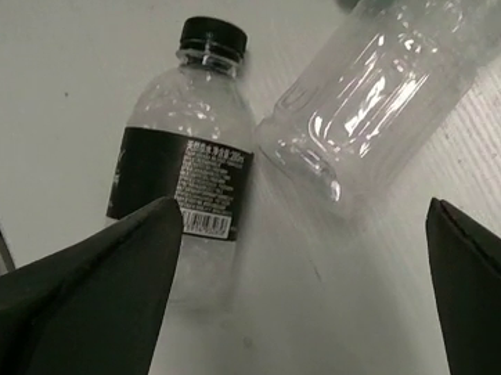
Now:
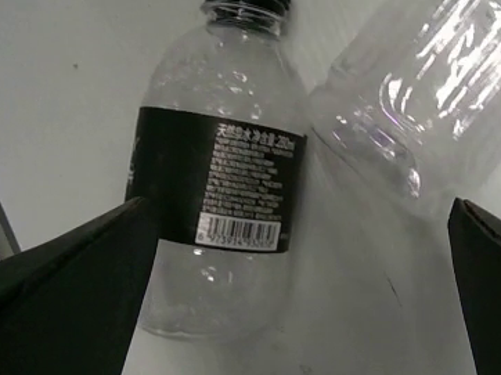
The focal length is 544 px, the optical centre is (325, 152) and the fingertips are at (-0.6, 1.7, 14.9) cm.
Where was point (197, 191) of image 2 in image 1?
[168, 189]
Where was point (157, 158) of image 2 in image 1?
[138, 164]
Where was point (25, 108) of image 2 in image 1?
[20, 127]
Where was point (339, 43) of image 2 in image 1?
[281, 85]
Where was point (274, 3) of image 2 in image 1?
[232, 53]
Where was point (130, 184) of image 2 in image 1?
[116, 185]
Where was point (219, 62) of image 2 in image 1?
[189, 96]
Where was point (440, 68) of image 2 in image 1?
[351, 107]
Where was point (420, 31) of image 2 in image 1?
[338, 80]
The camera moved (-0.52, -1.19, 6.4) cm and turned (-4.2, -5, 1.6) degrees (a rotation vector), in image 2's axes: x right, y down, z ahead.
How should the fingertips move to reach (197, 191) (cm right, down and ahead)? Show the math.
Match in image 1: (168, 189)
Lens distortion: small
With the camera's turn undone = (168, 189) rotated by (4.2, 5, -1.6) degrees = (219, 152)
Shift in y = 152 - 191 = -39 px
Pixels from centre = 152 - 152 = 0 px
Depth = (focal length * move down - pixels from centre * move ahead) / shift = (544 * (-1.19) - 0 * 6.4) / (-39) = (-647.36 - 0) / (-39) = -647.36 / (-39) = 16.6 cm
Right of the camera = (x - centre x) * depth / focal length = (197 - 325) * 16.6 / 544 = -3.9 cm
Down from the camera = (y - centre y) * depth / focal length = (191 - 152) * 16.6 / 544 = 1.2 cm
Offset = (right, down, depth) - fingertips = (-3.9, 1.2, 16.6) - (-0.6, 1.7, 14.9) = (-3.3, -0.5, 1.7) cm
Between the fingers? maybe
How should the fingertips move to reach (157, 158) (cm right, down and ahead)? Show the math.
Match in image 1: (138, 164)
Lens distortion: small
With the camera's turn undone = (138, 164) rotated by (4.2, 5, -1.6) degrees = (189, 129)
Shift in x = 189 - 157 = 32 px
Pixels from centre = 189 - 325 = -136 px
Depth = (focal length * move right - pixels from centre * move ahead) / shift = (544 * (-0.52) - (-136) * 6.4) / 32 = (-282.88 - (-870.4)) / 32 = 587.52 / 32 = 18.4 cm
Right of the camera = (x - centre x) * depth / focal length = (157 - 325) * 18.4 / 544 = -5.7 cm
Down from the camera = (y - centre y) * depth / focal length = (158 - 152) * 18.4 / 544 = 0.2 cm
Offset = (right, down, depth) - fingertips = (-5.7, 0.2, 18.4) - (-0.6, 1.7, 14.9) = (-5.1, -1.5, 3.5) cm
Between the fingers? no
